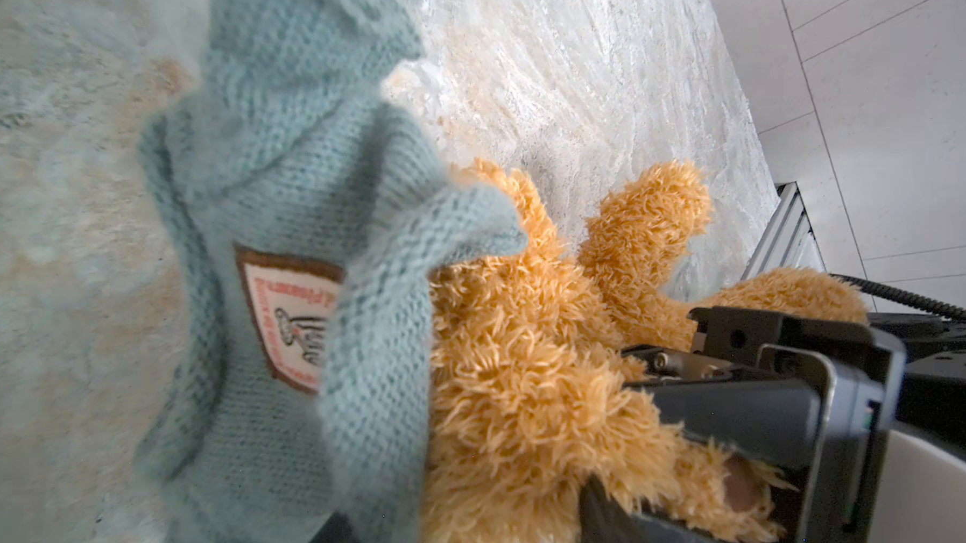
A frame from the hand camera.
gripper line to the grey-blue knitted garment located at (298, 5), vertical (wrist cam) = Up by 0.099 m.
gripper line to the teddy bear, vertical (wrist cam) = Up by 0.027 m.
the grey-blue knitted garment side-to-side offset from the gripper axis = Left by 0.028 m.
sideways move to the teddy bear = Right by 0.014 m.
